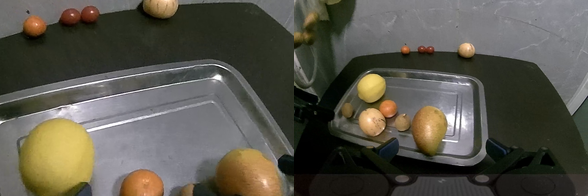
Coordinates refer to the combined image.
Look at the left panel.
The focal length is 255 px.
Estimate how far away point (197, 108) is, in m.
0.25
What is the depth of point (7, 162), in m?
0.18
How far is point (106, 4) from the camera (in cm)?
29.6
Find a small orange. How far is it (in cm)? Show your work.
Location: (141, 188)
Opposite edges: (120, 189), (164, 189)
Apparent size = 164 − 120 = 44 px
Real size ≈ 3.0 cm
Distance = focal length × real size / apparent size = 255 × 3.0 / 44 = 17.4 cm
